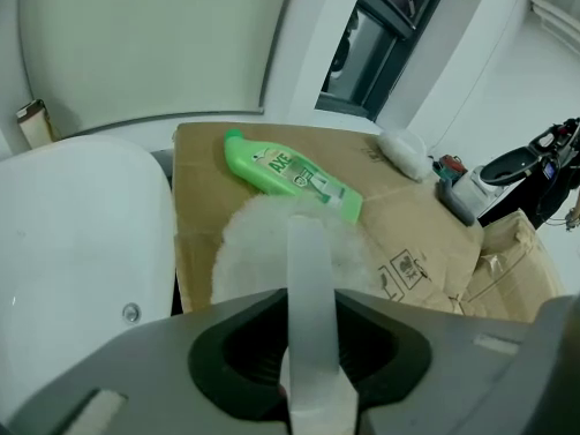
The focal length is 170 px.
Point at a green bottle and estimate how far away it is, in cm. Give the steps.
Position in the image: (291, 177)
Endpoints: (224, 152), (362, 200)
Span in the image = √((362 - 224)² + (200 - 152)²) = 146 px
True span ≈ 20.8 cm
Distance = focal length · true span / span in the image = 170 · 20.8 / 146 = 24.2 cm
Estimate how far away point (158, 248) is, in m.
0.16
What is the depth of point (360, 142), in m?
0.47
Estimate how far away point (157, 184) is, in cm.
21.8
